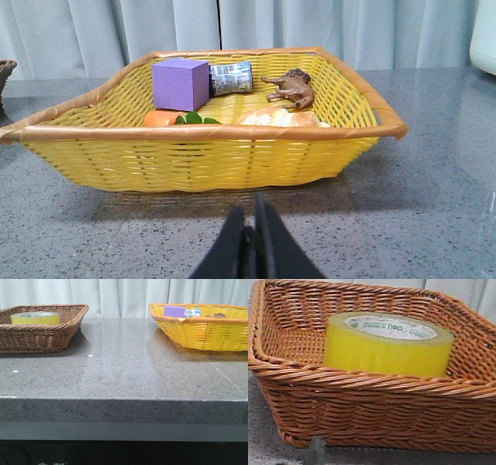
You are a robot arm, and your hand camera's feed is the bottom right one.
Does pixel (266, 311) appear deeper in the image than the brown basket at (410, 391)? yep
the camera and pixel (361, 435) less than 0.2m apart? nope
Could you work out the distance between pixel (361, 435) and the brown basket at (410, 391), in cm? 5.5cm
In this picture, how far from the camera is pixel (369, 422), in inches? 12.3in
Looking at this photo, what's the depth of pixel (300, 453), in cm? 31.5cm
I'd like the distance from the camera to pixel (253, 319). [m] 0.371m
